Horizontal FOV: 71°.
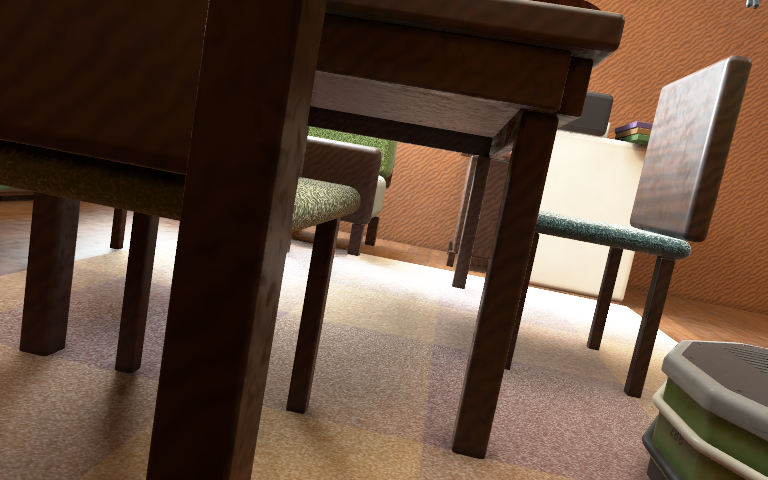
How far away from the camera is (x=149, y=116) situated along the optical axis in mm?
501

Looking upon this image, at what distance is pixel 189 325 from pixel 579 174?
2.774 metres

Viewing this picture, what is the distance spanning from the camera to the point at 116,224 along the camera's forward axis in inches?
79.89

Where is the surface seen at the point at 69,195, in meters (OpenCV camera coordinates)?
(-0.324, -0.046, 0.552)

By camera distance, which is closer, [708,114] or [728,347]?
[728,347]

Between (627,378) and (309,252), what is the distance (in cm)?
160.5

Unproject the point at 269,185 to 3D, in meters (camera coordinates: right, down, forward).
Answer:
(-0.073, -0.035, 0.340)

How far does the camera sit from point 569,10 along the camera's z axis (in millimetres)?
772

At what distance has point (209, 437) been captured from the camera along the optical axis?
1.191 ft

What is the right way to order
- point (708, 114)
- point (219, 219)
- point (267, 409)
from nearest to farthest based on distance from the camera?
point (219, 219), point (267, 409), point (708, 114)

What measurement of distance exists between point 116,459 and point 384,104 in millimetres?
1444

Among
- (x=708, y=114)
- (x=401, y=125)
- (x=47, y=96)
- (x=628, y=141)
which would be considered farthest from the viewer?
(x=628, y=141)

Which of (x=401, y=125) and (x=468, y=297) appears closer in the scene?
(x=468, y=297)

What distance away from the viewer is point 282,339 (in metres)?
1.345

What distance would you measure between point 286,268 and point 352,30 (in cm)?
144.4

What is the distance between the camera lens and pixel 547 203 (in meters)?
2.878

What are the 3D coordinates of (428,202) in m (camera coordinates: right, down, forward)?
(0.306, -0.258, 3.683)

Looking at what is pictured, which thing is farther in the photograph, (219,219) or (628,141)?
(628,141)

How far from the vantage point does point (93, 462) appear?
0.733m

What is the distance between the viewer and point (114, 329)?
3.977ft

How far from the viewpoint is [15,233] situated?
2007mm

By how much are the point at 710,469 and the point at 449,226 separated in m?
2.943

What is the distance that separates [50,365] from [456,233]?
234.9 centimetres
